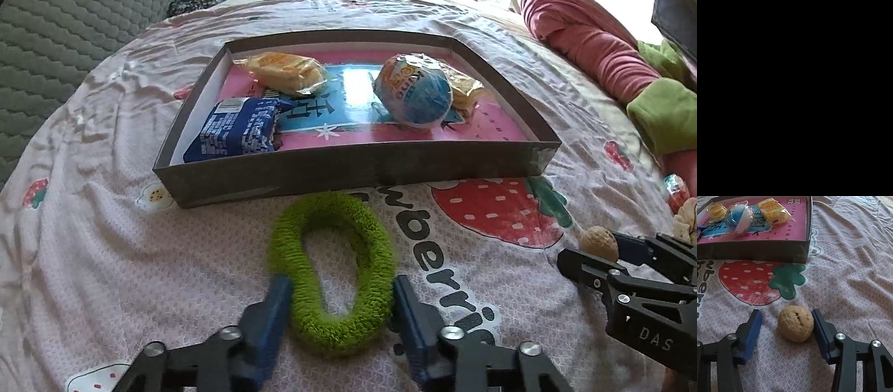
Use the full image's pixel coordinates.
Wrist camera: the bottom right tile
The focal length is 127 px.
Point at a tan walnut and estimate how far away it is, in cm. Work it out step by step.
Pixel: (795, 323)
Edge pixels: (777, 322), (814, 325)
Span in the image = √((814 - 777)² + (325 - 322)²) = 37 px
True span ≈ 2.9 cm
Depth = focal length · true span / span in the image = 127 · 2.9 / 37 = 10.0 cm
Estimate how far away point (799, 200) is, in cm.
26.0
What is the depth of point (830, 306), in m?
0.121
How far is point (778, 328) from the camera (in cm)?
11.1
